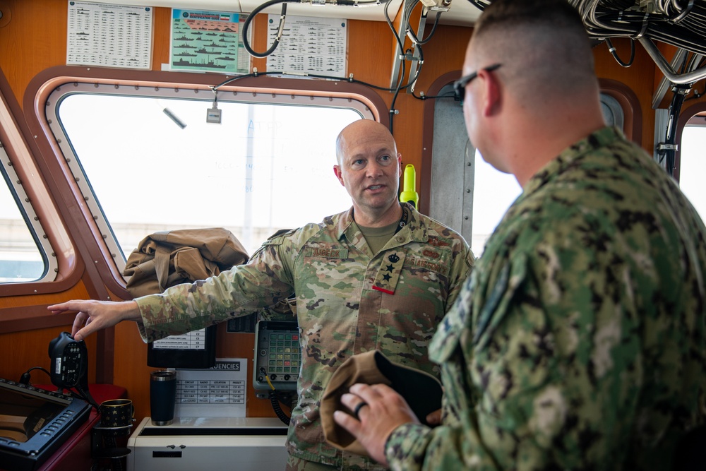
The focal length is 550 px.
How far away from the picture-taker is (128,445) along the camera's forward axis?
2.38 meters

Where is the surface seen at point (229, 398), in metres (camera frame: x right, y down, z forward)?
(-0.62, 0.81, 2.74)

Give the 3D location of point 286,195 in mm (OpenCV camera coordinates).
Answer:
(-385, -228, 3170)

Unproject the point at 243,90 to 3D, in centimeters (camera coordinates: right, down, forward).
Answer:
(-58, -76, 290)

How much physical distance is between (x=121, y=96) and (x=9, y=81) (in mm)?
519

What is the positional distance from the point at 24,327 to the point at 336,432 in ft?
6.53

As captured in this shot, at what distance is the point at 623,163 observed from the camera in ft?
2.79

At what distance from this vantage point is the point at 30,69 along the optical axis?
2762 mm

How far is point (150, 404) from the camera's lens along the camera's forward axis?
8.87 ft

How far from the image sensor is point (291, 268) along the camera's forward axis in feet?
7.16

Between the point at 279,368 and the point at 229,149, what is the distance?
127cm

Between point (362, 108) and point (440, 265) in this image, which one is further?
point (362, 108)

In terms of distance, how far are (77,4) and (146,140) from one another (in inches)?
29.2

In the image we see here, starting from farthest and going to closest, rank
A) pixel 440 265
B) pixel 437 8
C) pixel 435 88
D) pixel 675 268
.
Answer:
1. pixel 435 88
2. pixel 437 8
3. pixel 440 265
4. pixel 675 268

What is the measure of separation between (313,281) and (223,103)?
1389 mm

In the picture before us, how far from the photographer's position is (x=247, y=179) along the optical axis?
312cm

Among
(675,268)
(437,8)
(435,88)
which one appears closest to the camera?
(675,268)

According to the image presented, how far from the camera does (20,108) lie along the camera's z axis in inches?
109

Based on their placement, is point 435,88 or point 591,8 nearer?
point 591,8

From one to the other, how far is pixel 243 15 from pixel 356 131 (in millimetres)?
1118

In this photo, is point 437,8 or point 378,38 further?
point 378,38

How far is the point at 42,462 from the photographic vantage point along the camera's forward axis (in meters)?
1.68

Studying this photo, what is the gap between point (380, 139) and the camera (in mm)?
2186
